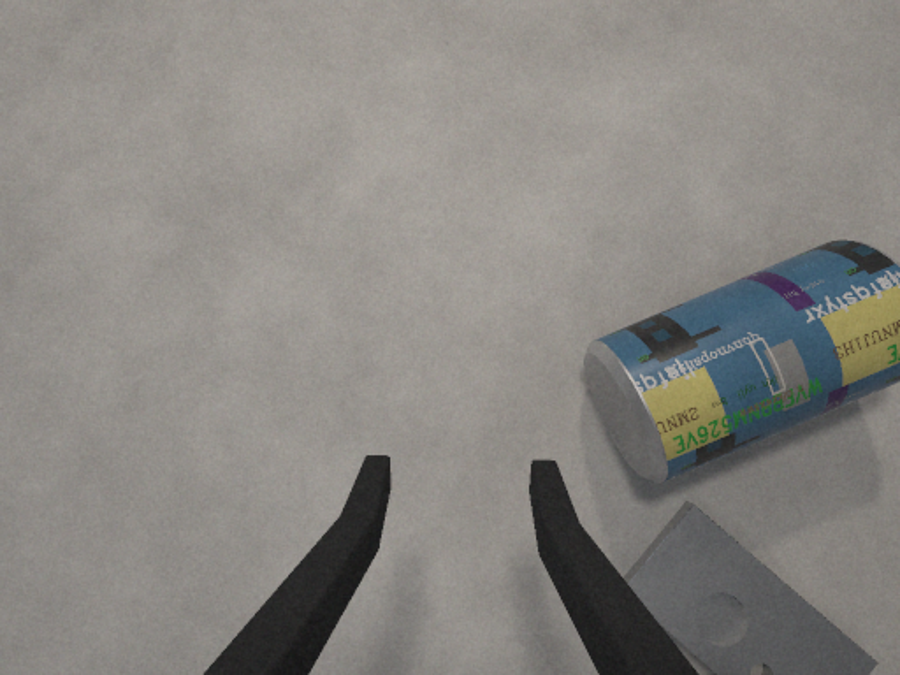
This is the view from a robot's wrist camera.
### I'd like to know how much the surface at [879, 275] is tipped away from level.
Around 22 deg

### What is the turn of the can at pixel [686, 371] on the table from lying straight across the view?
Around 23 deg

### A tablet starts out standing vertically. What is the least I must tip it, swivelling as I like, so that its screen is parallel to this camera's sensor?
Around 82 deg

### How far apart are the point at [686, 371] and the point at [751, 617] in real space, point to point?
Around 13 centimetres

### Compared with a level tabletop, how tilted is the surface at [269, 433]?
Around 0 deg

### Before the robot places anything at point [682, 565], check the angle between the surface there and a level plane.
Around 0 deg

